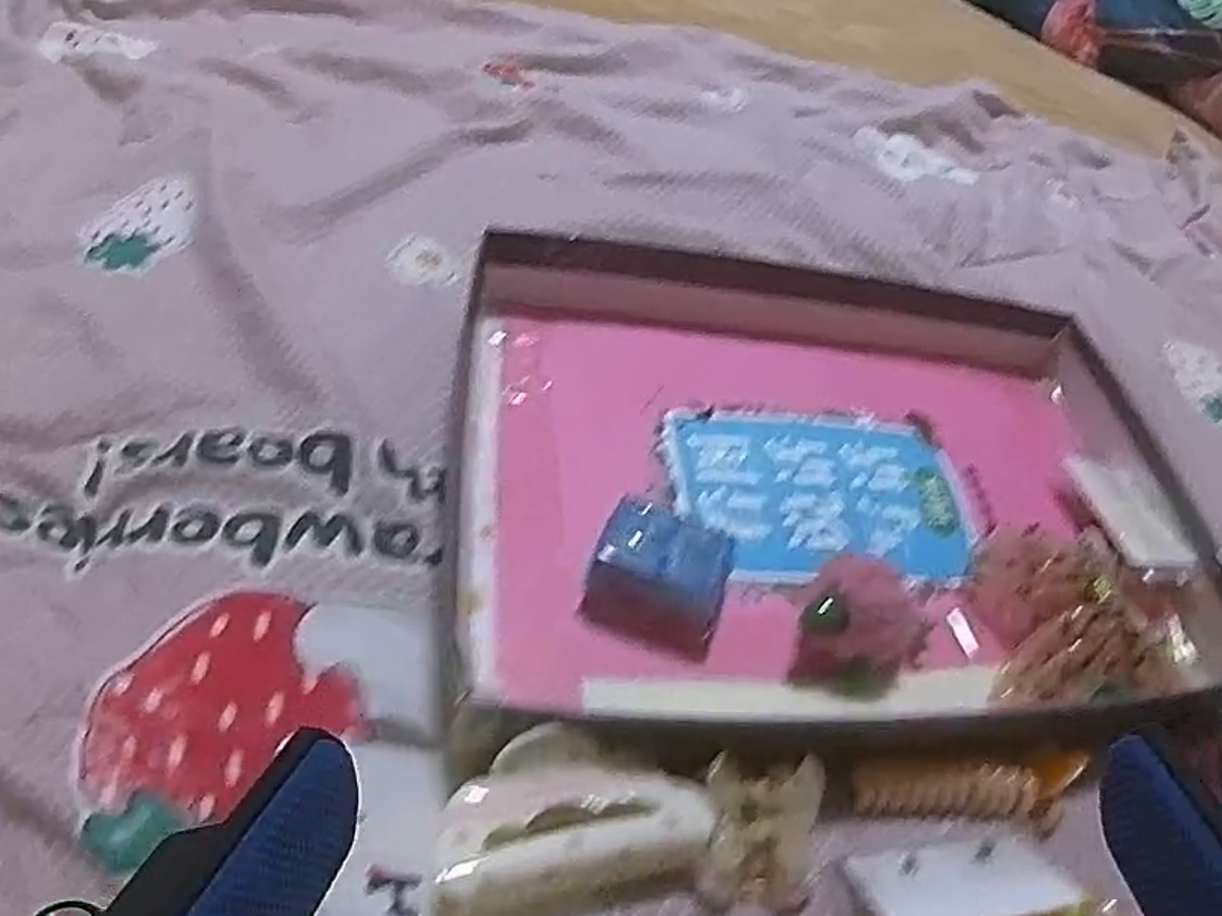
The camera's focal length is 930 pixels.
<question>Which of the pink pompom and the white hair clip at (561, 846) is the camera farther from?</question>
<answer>The pink pompom</answer>
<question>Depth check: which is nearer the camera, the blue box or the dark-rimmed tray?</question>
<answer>The blue box</answer>
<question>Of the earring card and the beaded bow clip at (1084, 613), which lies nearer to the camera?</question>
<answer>The earring card</answer>
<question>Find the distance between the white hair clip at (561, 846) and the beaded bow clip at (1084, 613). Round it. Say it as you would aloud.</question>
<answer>Eight inches</answer>
